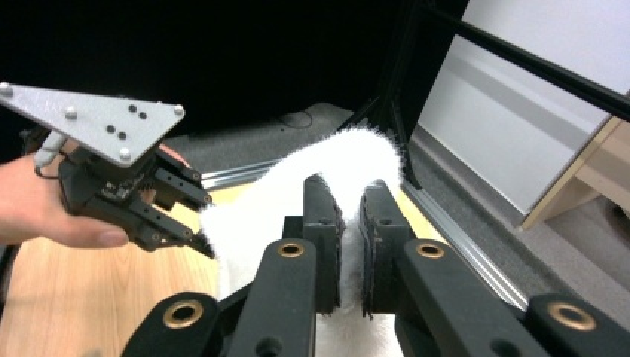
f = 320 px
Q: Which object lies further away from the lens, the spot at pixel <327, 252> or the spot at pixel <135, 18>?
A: spot at pixel <135, 18>
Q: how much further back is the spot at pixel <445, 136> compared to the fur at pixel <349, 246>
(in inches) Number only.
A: 59.5
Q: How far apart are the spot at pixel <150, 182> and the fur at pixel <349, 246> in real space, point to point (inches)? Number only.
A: 8.3
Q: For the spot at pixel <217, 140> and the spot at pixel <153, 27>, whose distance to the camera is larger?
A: spot at pixel <217, 140>
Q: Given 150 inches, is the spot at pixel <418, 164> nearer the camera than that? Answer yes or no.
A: yes
